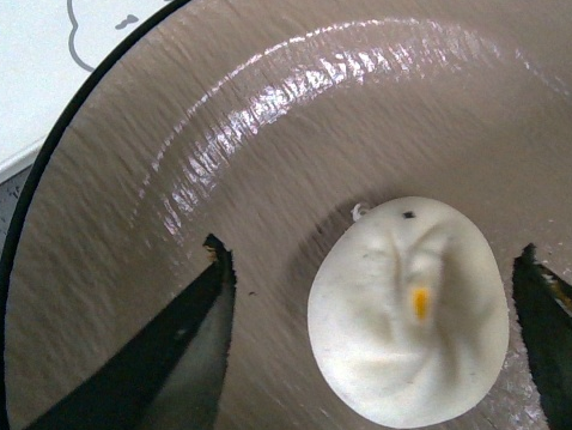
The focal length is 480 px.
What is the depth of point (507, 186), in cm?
15.5
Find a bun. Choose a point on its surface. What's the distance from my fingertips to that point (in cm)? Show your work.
Where the fingertips would meet: at (368, 273), depth ≈ 10.2 cm
Bun: at (409, 313), depth ≈ 11.8 cm
Ahead = object depth - fingertip depth = 11.8 - 10.2 = 1.6 cm
Right of the fingertips ≈ 1.2 cm
Down from the fingertips ≈ 1.3 cm
Distance = √(ahead² + right² + down²) = √(1.6² + 1.2² + 1.3²) = 2.4 cm
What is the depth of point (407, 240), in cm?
13.1
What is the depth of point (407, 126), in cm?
16.4
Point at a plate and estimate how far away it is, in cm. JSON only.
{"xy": [423, 82], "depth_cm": 16.8}
